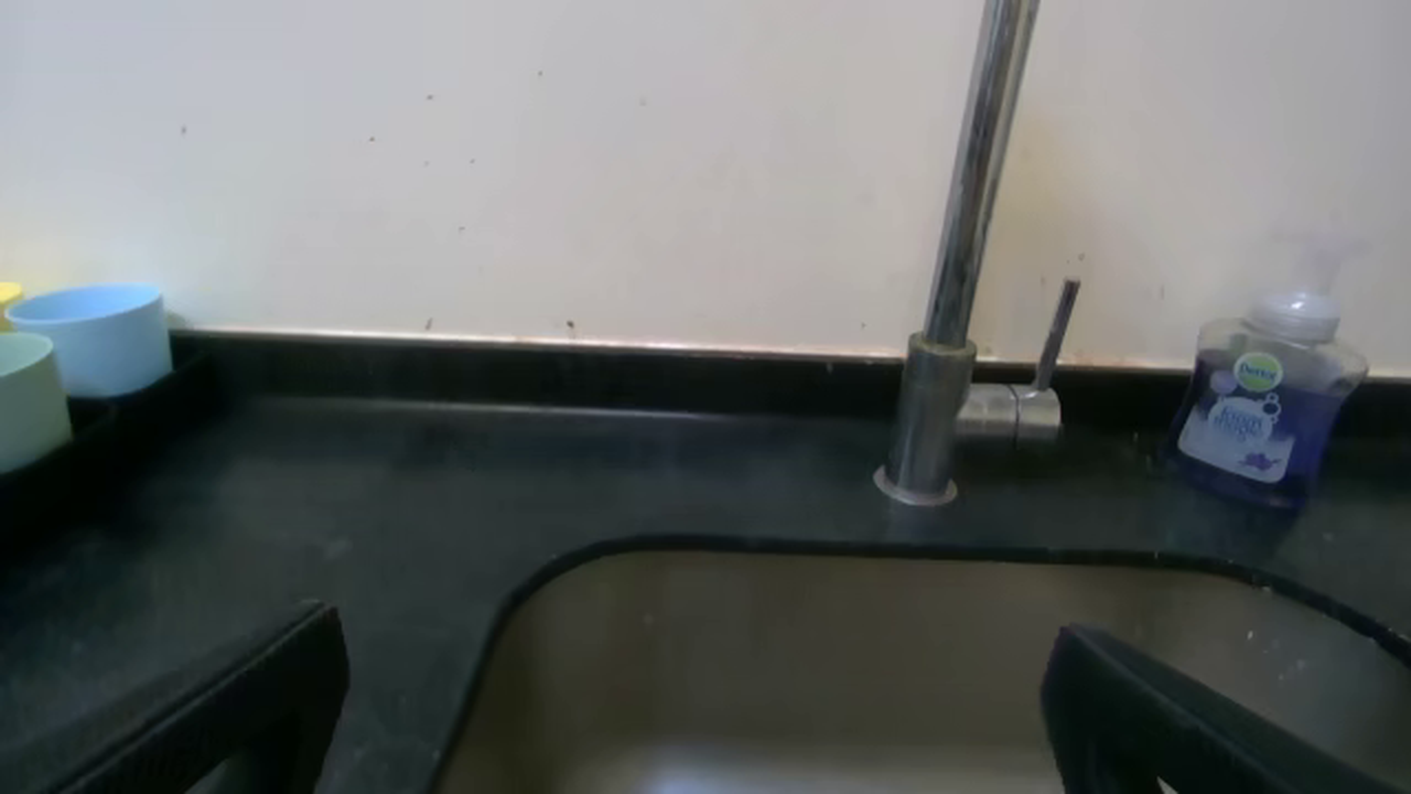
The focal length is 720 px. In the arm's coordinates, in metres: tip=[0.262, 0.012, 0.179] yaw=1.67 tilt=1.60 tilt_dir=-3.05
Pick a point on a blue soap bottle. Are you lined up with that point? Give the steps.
Blue soap bottle: at (1264, 406)
Going straight down, the gripper lands: below the image
Error right in the image ≈ 0.319 m
Error up in the image ≈ 0.296 m
Image right, in the arm's axes = (cos(yaw), sin(yaw)) = (cos(1.67), sin(1.67)) = (-0.099, 0.995)
Image up, in the arm's axes = (-sin(yaw), cos(yaw)) = (-0.995, -0.099)
Move = error right * image right + error up * image up = 0.319 * (-0.099, 0.995) + 0.296 * (-0.995, -0.099) = (-0.326, 0.288) m
Target = tip + move = (0.262, 0.012) + (-0.326, 0.288) = (-0.064, 0.300) m
Length of the move = sqrt((-0.326)^2 + 0.288^2) = 0.435 m
Lined up (within 0.02 m)? 0.435 >= 0.02, so no
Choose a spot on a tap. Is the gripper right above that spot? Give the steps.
Tap: at (962, 243)
Going straight down, the gripper lands: below the image
Error right in the image ≈ 0.128 m
Error up in the image ≈ 0.290 m
Image right, in the arm's axes = (cos(yaw), sin(yaw)) = (cos(1.67), sin(1.67)) = (-0.099, 0.995)
Image up, in the arm's axes = (-sin(yaw), cos(yaw)) = (-0.995, -0.099)
Move = error right * image right + error up * image up = 0.128 * (-0.099, 0.995) + 0.290 * (-0.995, -0.099) = (-0.301, 0.099) m
Target = tip + move = (0.262, 0.012) + (-0.301, 0.099) = (-0.039, 0.111) m
Length of the move = sqrt((-0.301)^2 + 0.099^2) = 0.317 m
Lined up (within 0.02 m)? 0.317 >= 0.02, so no
